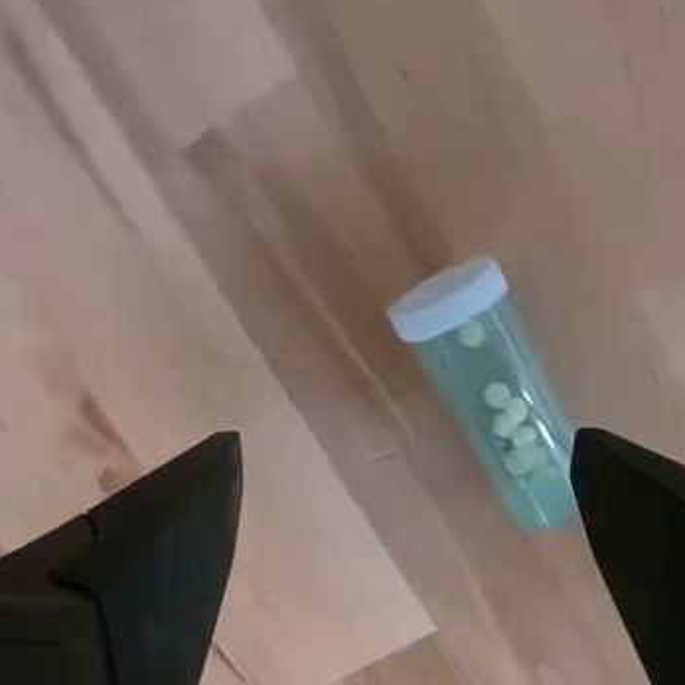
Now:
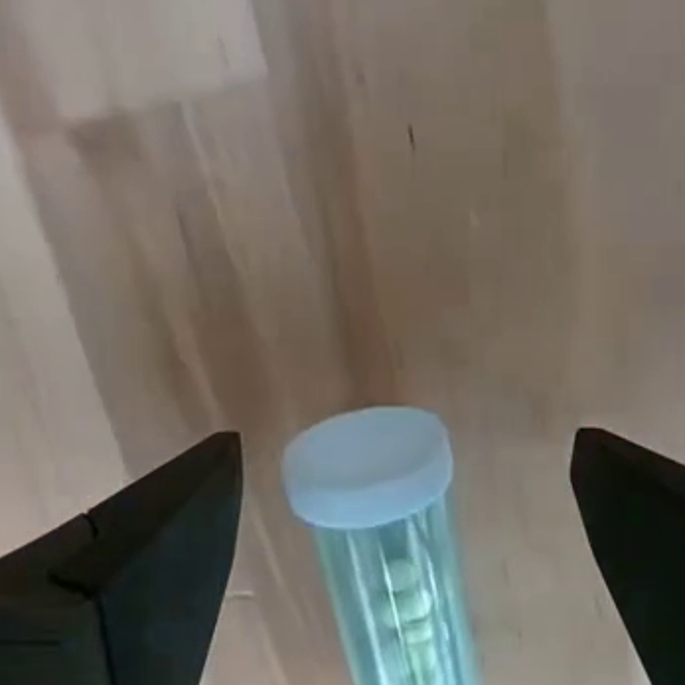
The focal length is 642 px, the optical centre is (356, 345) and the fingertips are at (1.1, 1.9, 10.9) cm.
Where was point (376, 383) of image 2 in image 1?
[435, 257]
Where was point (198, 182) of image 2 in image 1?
[272, 159]
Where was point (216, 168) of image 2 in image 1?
[282, 145]
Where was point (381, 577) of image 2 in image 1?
[483, 397]
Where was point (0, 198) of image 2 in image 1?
[149, 216]
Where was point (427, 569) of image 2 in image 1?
[515, 375]
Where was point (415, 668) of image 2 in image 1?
[532, 468]
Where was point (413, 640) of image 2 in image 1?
[524, 444]
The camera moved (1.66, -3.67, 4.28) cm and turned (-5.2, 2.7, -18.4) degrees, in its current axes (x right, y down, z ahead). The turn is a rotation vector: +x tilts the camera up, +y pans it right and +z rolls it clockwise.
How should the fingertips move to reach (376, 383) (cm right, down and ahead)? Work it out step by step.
Same point in image 1: (435, 257)
Lens distortion: small
Corrected for the turn = (435, 257) rotated by (5.2, -2.7, 18.4) degrees = (439, 224)
Parallax in y = 224 - 383 = -159 px
Pixels from centre = 224 - 345 = -121 px
Depth = (focal length * move down - pixels from centre * move ahead) / parallax = (642 * (-3.67) - (-121) * 4.28) / (-159) = (-2356.14 - (-517.88)) / (-159) = -1838.26 / (-159) = 11.6 cm
Right of the camera = (x - centre x) * depth / focal length = (376 - 356) * 11.6 / 642 = 0.4 cm
Down from the camera = (y - centre y) * depth / focal length = (383 - 345) * 11.6 / 642 = 0.7 cm
From the fingertips = (right, down, depth) - fingertips = (0.4, 0.7, 11.6) - (1.1, 1.9, 10.9) = (-0.7, -1.2, 0.7) cm
If I closed now, would that point be between the fingertips? maybe
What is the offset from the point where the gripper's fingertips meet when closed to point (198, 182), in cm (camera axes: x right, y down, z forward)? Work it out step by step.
Same point in image 1: (272, 159)
Lens distortion: small
Corrected for the turn = (272, 159) rotated by (5.2, -2.7, 18.4) degrees = (313, 71)
Parallax in x = 313 - 198 = 115 px
Pixels from centre = 313 - 356 = -43 px
Depth = (focal length * move right - pixels from centre * move ahead) / parallax = (642 * 1.66 - (-43) * 4.28) / 115 = (1065.72 - (-184.04)) / 115 = 1249.76 / 115 = 10.9 cm
Right of the camera = (x - centre x) * depth / focal length = (198 - 356) * 10.9 / 642 = -2.7 cm
Down from the camera = (y - centre y) * depth / focal length = (182 - 345) * 10.9 / 642 = -2.8 cm
From the fingertips = (right, down, depth) - fingertips = (-2.7, -2.8, 10.9) - (1.1, 1.9, 10.9) = (-3.8, -4.7, 0.0) cm
If I closed now, would that point be between the fingertips? no
